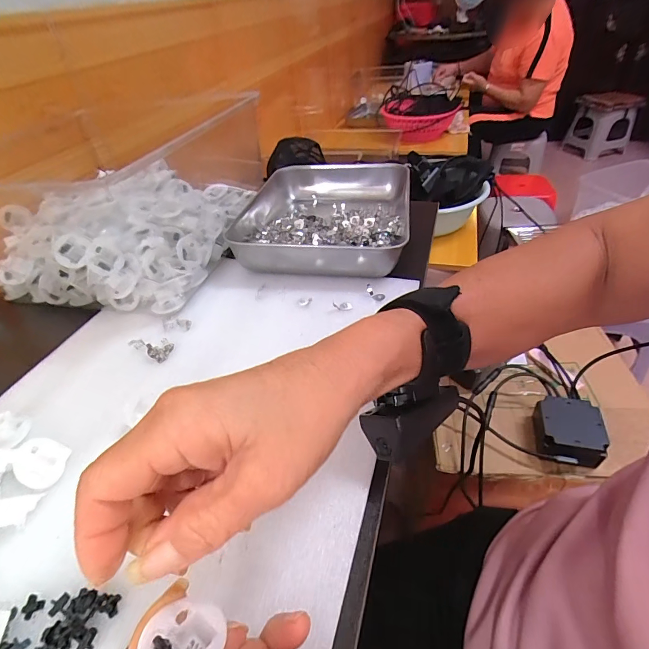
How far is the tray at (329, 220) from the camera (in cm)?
46.9
